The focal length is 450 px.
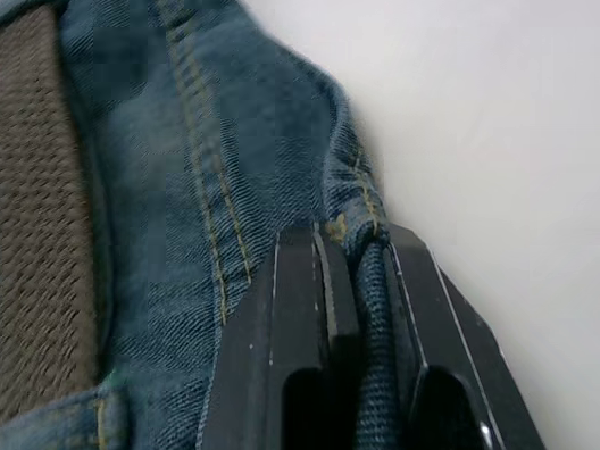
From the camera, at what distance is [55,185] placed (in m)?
0.120

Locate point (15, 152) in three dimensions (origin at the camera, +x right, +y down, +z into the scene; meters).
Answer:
(-0.082, -0.021, 0.129)

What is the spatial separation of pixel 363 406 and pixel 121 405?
0.049 m

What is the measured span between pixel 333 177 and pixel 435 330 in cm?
4.6

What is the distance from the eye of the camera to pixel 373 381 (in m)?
0.065

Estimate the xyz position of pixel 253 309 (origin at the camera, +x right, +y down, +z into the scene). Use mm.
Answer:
(-7, 12, 65)

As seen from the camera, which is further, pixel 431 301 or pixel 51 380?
pixel 51 380

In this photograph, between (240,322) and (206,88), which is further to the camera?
(206,88)

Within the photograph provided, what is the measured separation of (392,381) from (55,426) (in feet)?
0.211

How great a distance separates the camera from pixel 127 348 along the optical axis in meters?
0.095

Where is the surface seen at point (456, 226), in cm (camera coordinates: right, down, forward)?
(3.4, 0.0, 9.7)

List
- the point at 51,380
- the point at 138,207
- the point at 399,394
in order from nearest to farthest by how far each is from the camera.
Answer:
the point at 399,394, the point at 51,380, the point at 138,207

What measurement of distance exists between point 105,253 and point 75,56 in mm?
74

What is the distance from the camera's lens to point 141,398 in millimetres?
85

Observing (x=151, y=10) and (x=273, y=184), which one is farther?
(x=151, y=10)

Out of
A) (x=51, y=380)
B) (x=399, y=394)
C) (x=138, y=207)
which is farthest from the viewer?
(x=138, y=207)

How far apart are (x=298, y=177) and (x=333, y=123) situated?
0.68 inches

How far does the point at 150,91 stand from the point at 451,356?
0.116 metres

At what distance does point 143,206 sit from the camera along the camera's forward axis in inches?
4.63

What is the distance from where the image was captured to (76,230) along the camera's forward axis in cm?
11.2

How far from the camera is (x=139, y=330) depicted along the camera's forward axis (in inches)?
3.84

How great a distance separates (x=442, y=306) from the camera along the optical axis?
0.208 ft

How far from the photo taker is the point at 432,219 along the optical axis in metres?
0.101
